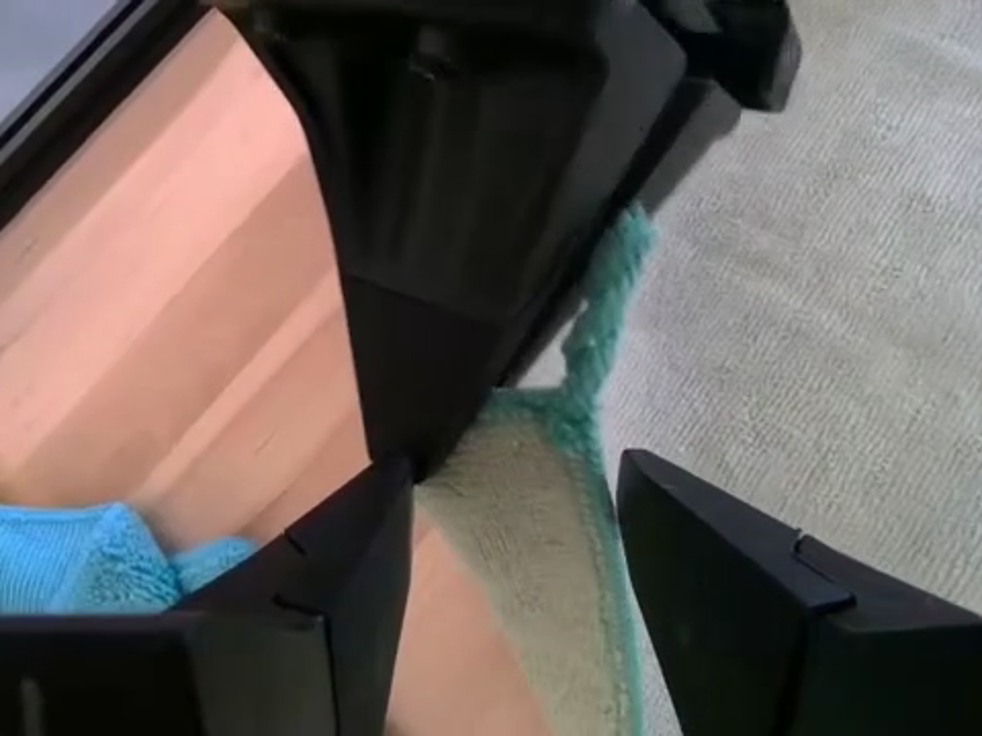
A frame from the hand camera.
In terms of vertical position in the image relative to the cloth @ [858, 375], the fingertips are further down.
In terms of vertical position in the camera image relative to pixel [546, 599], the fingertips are further up.
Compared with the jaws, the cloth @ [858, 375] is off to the right.
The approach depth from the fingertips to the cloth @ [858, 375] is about 8.5cm.
